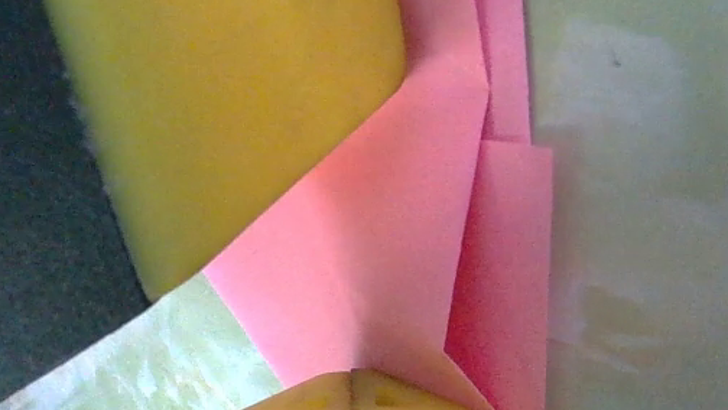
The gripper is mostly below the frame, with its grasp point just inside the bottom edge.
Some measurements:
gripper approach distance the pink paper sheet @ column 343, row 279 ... 0.2 inches.
